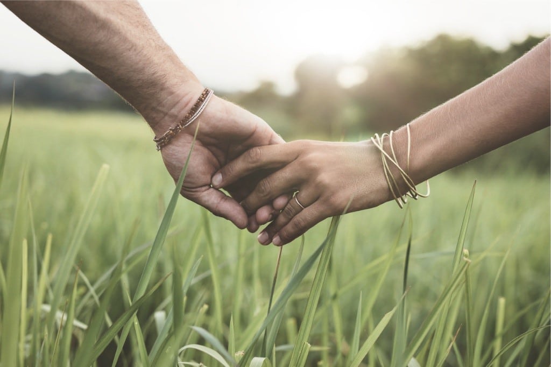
Q1. I'm trying to figure out how much farther back pixel 238,208 is than pixel 509,96. Any idea?
A1. roughly 118 mm

Q2. I'd like the distance from the camera to the brown beaded bracelet at 185,119.
A2. roughly 600 mm

Q3. What distance separates the tan cord bracelet at 403,174 from the brown beaded bracelet at 185,119?
A3. roughly 209 mm

Q4. So how far away from us is the tan cord bracelet at 403,174 in this picture?
A4. roughly 557 mm

Q5. How far off is pixel 476,94 from whoever took this picture?
A5. roughly 533 mm

Q6. Depth estimate for pixel 79,0, please.
A6. roughly 511 mm

